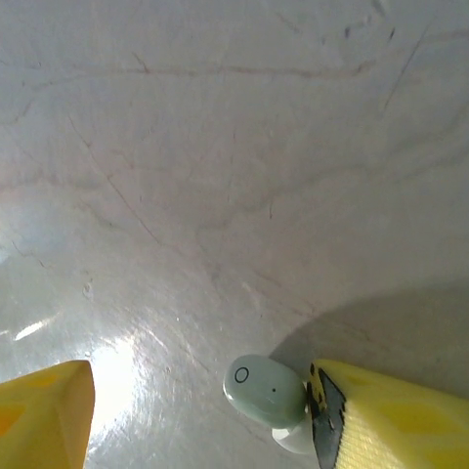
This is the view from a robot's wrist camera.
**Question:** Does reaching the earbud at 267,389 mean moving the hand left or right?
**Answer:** Right

